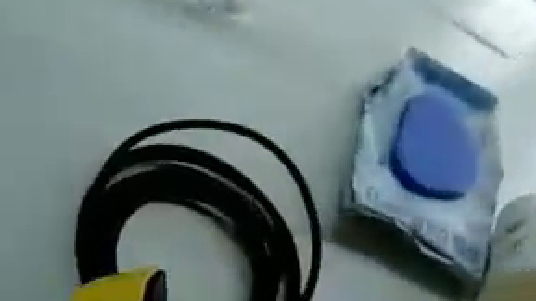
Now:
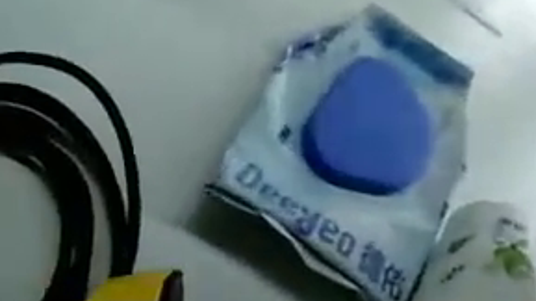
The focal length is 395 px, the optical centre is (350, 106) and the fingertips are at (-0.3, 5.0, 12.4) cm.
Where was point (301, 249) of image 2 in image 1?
[418, 242]
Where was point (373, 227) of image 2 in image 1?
[454, 222]
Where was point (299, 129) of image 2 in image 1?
[388, 156]
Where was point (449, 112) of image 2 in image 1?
[485, 132]
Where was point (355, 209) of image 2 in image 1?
[440, 210]
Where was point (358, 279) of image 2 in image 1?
[455, 258]
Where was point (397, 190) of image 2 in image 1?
[462, 195]
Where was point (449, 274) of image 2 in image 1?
[514, 246]
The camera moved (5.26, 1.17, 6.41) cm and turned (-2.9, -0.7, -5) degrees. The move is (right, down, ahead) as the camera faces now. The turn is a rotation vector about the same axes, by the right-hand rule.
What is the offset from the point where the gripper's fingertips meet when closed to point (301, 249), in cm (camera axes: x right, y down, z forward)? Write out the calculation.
In image 1: (418, 242)
Lens distortion: small
Without the rotation = (418, 242) rotated by (2.9, 0.7, 5) degrees = (411, 226)
Parallax in x = 411 - 301 = 110 px
Pixels from centre = 411 - 350 = 61 px
Depth = (focal length * move right - pixels from centre * move ahead) / parallax = (395 * 5.26 - 61 * 6.41) / 110 = (2077.7 - 391.01) / 110 = 1686.69 / 110 = 15.3 cm
Right of the camera ≈ -2.0 cm
Down from the camera ≈ 5.9 cm
Offset = (right, down, depth) - fingertips = (-2.0, 5.9, 15.3) - (-0.3, 5.0, 12.4) = (-1.7, 0.9, 2.9) cm
Between the fingers? no
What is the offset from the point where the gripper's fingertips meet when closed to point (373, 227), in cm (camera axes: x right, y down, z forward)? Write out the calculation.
In image 1: (454, 222)
Lens distortion: too large to triangulate
Depth ≈ 18.1 cm
Right of the camera ≈ 1.1 cm
Down from the camera ≈ 5.7 cm
Offset = (right, down, depth) - fingertips = (1.1, 5.7, 18.1) - (-0.3, 5.0, 12.4) = (1.4, 0.7, 5.7) cm
Between the fingers? no
